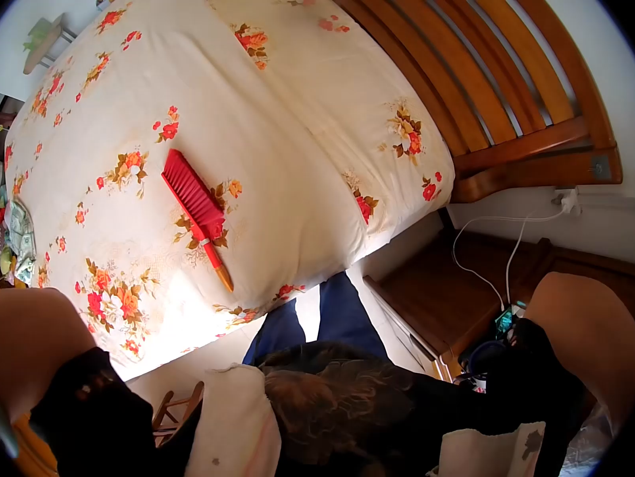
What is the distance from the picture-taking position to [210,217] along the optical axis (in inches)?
25.19

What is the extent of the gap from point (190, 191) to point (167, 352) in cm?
62.7

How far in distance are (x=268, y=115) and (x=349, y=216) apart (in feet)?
1.269

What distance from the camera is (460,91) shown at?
50.1 centimetres

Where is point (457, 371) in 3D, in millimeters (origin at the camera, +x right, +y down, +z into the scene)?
(418, 394, 557)

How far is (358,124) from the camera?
0.690 meters

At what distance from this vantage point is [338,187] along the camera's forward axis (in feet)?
2.276

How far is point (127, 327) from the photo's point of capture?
0.659m

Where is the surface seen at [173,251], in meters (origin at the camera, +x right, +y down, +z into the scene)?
(-0.450, 0.044, 0.668)

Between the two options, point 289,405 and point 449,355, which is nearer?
point 289,405

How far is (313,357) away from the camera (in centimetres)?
42.3

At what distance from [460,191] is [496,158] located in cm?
25.9

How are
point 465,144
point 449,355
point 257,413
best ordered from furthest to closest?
point 465,144 → point 449,355 → point 257,413

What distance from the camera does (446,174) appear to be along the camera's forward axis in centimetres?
73.8

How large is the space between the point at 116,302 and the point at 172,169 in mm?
546

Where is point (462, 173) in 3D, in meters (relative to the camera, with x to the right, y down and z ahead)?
(0.523, -0.229, 0.743)

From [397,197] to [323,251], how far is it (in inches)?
11.23

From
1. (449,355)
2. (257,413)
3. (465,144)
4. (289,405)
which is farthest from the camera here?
(465,144)

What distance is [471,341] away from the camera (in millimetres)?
557

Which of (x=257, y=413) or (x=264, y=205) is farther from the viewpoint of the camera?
(x=264, y=205)

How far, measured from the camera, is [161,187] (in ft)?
2.113

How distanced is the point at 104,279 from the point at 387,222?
1043 mm
